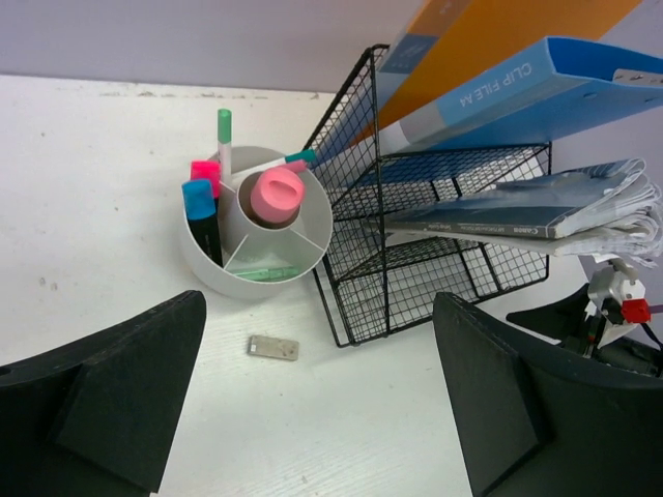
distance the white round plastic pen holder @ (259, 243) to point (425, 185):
325 mm
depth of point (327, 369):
467 mm
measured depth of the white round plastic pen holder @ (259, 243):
399 mm
